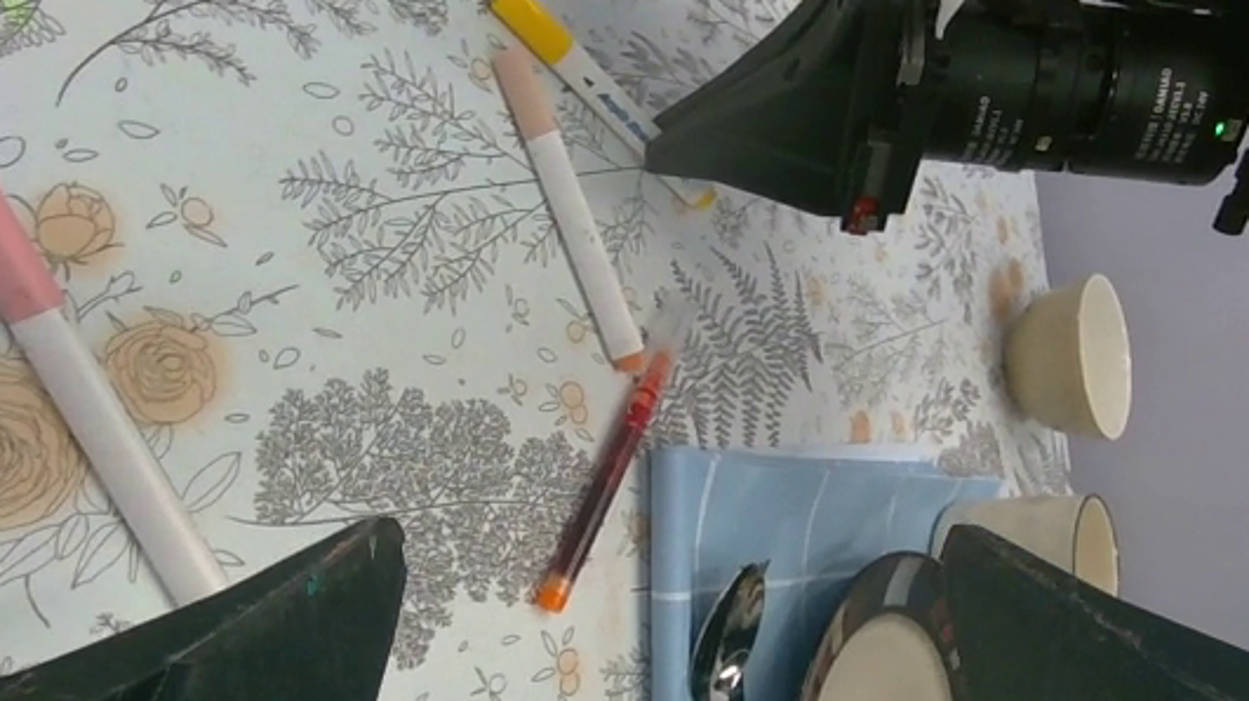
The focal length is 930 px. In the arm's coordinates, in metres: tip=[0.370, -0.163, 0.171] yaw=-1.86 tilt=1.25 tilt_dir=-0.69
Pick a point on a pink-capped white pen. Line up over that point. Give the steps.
Pink-capped white pen: at (10, 269)
Where the gripper would land: (243, 562)
Offset right in the picture ≈ -0.063 m
Offset up in the picture ≈ 0.061 m
Picture right, in the arm's axes = (cos(yaw), sin(yaw)) = (cos(-1.86), sin(-1.86)) = (-0.285, -0.958)
Picture up, in the arm's axes = (-sin(yaw), cos(yaw)) = (0.958, -0.285)
Move = offset right · picture right + offset up · picture up = -0.063 · (-0.285, -0.958) + 0.061 · (0.958, -0.285) = (0.076, 0.043) m
Goal = tip + move = (0.370, -0.163) + (0.076, 0.043) = (0.446, -0.120) m
Distance to move = √(0.076² + 0.043²) = 0.087 m
Lined up before moving (within 0.02 m)? 0.087 ≥ 0.02, so no
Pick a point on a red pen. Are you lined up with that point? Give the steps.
Red pen: at (669, 332)
Where the gripper would land: (243, 562)
Offset right in the picture ≈ 0.161 m
Offset up in the picture ≈ 0.099 m
Picture right, in the arm's axes = (cos(yaw), sin(yaw)) = (cos(-1.86), sin(-1.86)) = (-0.285, -0.958)
Picture up, in the arm's axes = (-sin(yaw), cos(yaw)) = (0.958, -0.285)
Move = offset right · picture right + offset up · picture up = 0.161 · (-0.285, -0.958) + 0.099 · (0.958, -0.285) = (0.049, -0.182) m
Goal = tip + move = (0.370, -0.163) + (0.049, -0.182) = (0.419, -0.345) m
Distance to move = √(0.049² + (-0.182)²) = 0.188 m
Lined up (within 0.02 m)? 0.188 ≥ 0.02, so no
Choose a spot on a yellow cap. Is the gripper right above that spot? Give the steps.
Yellow cap: at (513, 3)
Where the gripper would land: (243, 562)
Offset right in the picture ≈ 0.069 m
Offset up in the picture ≈ 0.197 m
Picture right, in the arm's axes = (cos(yaw), sin(yaw)) = (cos(-1.86), sin(-1.86)) = (-0.285, -0.958)
Picture up, in the arm's axes = (-sin(yaw), cos(yaw)) = (0.958, -0.285)
Move = offset right · picture right + offset up · picture up = 0.069 · (-0.285, -0.958) + 0.197 · (0.958, -0.285) = (0.169, -0.122) m
Goal = tip + move = (0.370, -0.163) + (0.169, -0.122) = (0.539, -0.285) m
Distance to move = √(0.169² + (-0.122)²) = 0.208 m
Lined up (within 0.02 m)? 0.208 ≥ 0.02, so no
